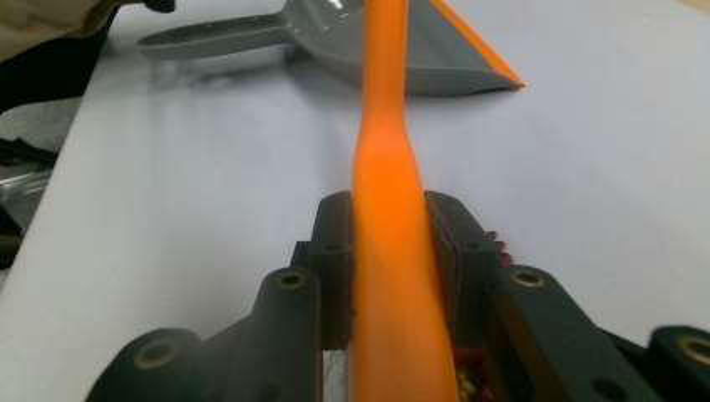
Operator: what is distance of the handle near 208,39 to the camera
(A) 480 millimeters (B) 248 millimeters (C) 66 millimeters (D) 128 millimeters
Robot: (B)
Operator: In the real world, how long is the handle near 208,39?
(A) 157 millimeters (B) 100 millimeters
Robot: (B)
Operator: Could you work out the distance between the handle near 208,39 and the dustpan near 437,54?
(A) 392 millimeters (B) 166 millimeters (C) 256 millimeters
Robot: (B)
